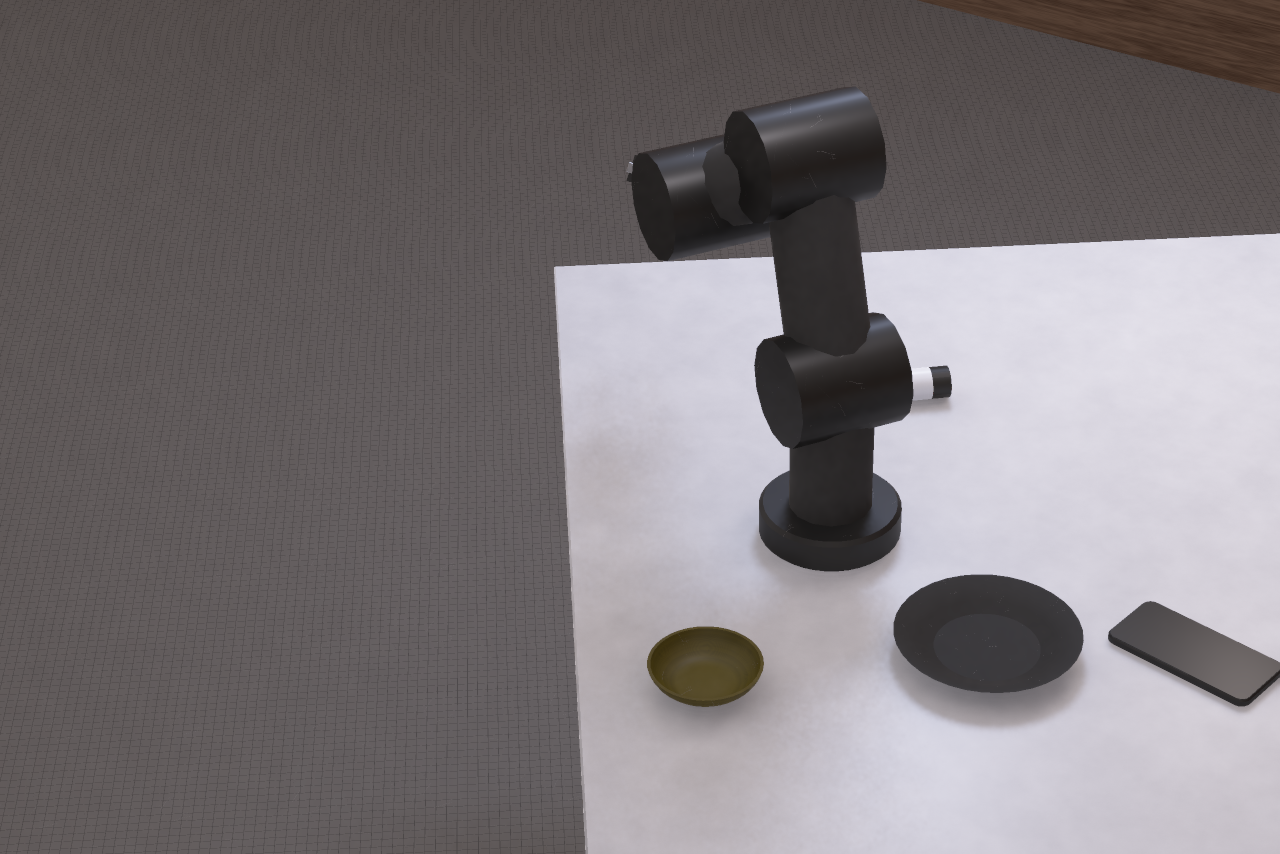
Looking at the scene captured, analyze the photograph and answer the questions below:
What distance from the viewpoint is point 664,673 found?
7.788 ft

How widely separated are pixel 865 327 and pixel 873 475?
202 mm

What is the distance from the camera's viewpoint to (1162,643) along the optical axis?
2395mm

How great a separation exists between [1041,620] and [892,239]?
195.0 cm

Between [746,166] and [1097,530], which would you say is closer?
[746,166]

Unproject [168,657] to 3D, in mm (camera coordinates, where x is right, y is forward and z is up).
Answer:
(-614, 3464, -300)

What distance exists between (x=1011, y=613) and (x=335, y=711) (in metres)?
1.194

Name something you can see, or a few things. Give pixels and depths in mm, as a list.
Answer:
- phone [1195,653]: 2382 mm
- plate [988,633]: 2419 mm

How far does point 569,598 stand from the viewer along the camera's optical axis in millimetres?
3549

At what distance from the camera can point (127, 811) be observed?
322.1 cm

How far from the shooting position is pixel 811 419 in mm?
2406

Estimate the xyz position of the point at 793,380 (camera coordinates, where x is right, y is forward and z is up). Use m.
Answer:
(0.139, 2.401, 0.042)

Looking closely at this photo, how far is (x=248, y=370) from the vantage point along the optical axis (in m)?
4.029

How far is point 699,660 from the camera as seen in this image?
2.394 meters

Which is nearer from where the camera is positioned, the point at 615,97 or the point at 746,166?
the point at 746,166

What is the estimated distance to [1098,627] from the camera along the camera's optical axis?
7.969 ft

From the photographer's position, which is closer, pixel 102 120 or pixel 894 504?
pixel 894 504

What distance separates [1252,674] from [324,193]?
2.455 meters
